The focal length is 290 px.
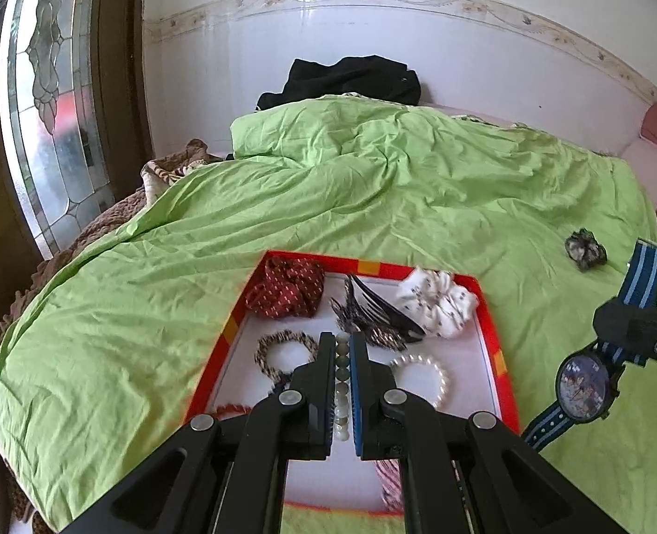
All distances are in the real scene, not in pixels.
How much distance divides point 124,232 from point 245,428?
46.8 cm

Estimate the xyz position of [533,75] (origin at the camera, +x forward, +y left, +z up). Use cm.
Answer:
(54.2, -60.4, 57.9)

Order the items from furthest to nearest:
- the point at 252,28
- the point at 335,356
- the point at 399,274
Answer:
the point at 252,28
the point at 399,274
the point at 335,356

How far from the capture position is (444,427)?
0.07 meters

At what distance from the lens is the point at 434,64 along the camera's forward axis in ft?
2.06

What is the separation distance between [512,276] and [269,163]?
1.608 feet

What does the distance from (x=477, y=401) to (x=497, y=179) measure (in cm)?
43.9

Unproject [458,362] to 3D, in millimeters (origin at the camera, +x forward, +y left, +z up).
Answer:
(254, -129, -96)

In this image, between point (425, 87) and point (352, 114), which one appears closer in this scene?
point (352, 114)

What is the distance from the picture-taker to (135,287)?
29.1 cm

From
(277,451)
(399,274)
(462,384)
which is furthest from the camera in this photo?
(399,274)

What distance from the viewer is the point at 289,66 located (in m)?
0.73

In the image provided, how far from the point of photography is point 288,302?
276 mm

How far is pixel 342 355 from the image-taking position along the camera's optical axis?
115mm

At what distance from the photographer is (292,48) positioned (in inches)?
27.04

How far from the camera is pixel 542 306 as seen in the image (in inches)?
12.25

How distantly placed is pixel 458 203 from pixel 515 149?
0.18 m

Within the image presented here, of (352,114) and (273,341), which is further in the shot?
(352,114)

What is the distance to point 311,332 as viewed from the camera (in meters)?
0.28

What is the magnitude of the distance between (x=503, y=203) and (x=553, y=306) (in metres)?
0.25

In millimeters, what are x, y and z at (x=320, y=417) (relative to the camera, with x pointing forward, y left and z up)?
(75, 3, -43)

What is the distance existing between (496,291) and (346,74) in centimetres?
59.2
